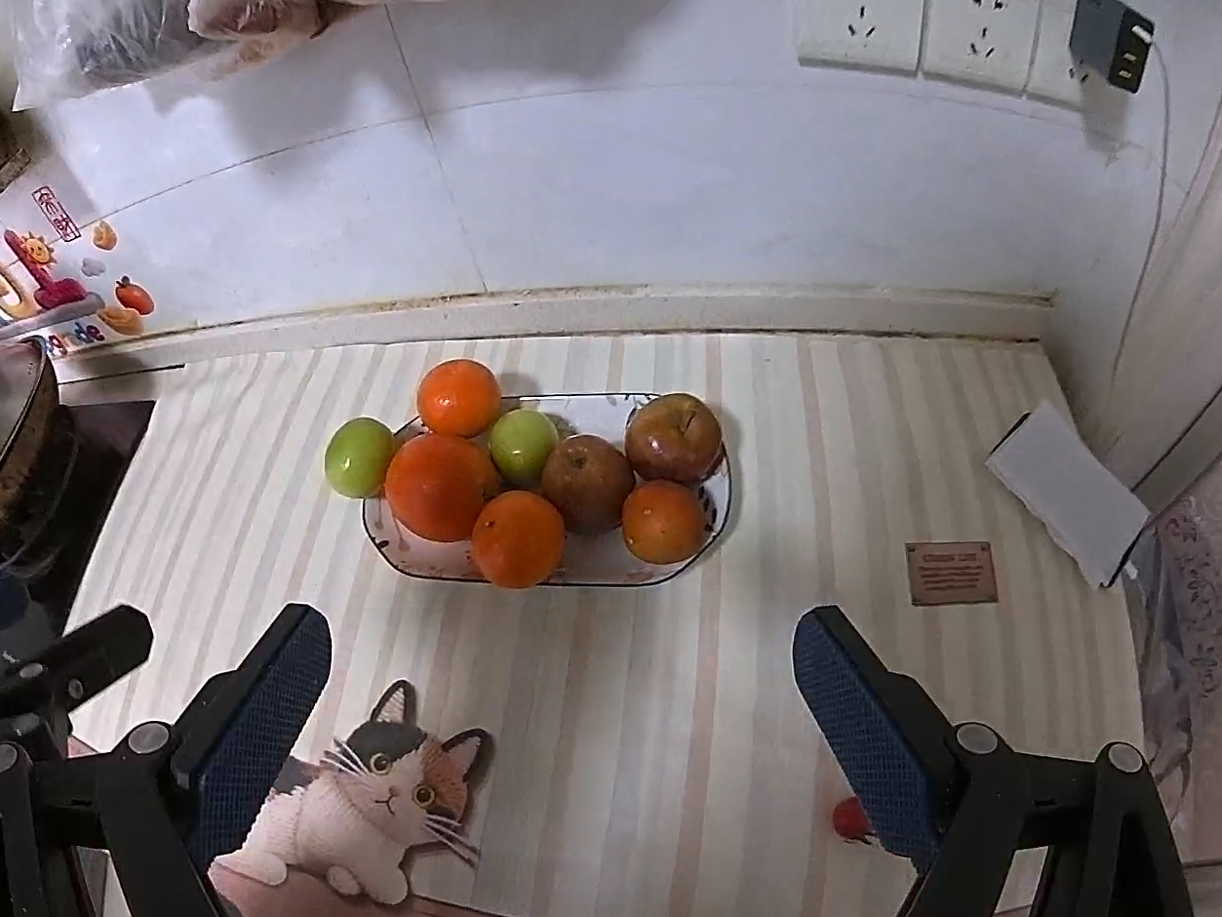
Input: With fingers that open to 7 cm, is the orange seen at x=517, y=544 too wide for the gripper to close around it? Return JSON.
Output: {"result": false}
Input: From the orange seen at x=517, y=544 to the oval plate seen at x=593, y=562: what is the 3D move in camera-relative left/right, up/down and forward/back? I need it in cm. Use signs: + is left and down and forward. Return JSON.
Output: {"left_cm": -4.9, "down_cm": 1.9, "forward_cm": 4.0}
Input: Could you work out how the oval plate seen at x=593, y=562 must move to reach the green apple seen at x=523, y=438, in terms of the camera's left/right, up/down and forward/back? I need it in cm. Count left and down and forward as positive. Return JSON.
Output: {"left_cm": 4.8, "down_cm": -8.4, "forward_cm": 1.6}
